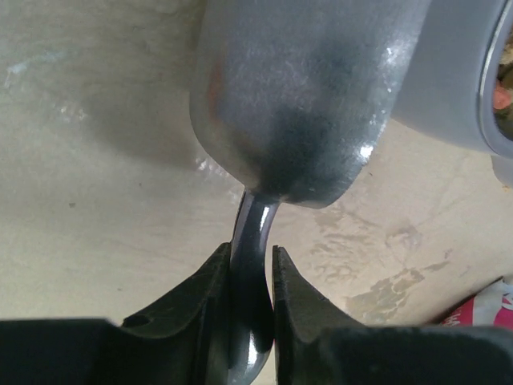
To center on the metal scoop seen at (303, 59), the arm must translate right.
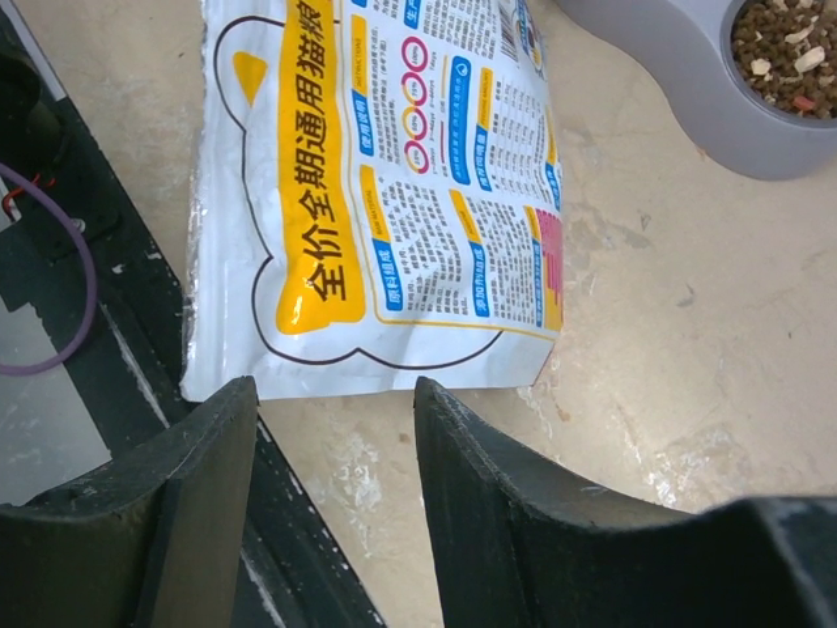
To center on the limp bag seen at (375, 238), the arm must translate right.
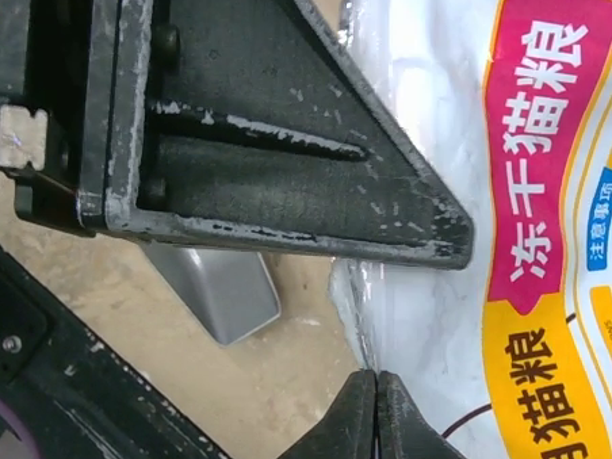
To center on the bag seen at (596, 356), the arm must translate right.
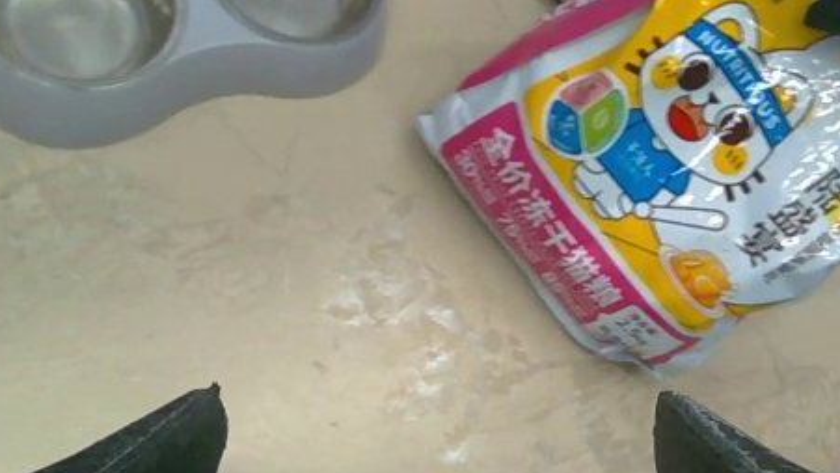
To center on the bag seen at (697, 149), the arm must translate right.
